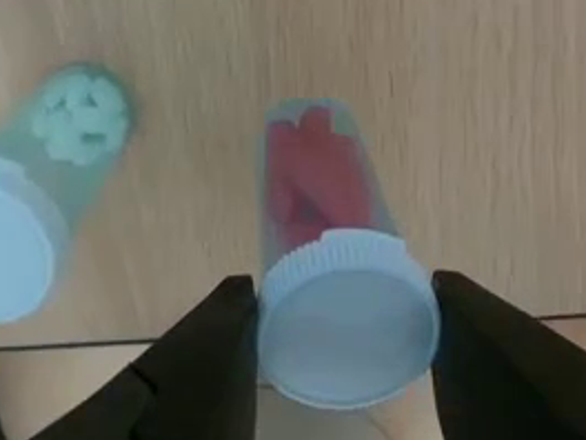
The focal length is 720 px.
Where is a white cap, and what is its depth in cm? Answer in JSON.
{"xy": [349, 321], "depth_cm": 9.9}
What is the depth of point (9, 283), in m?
0.111
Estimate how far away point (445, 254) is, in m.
0.174
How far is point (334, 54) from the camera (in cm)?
15.4
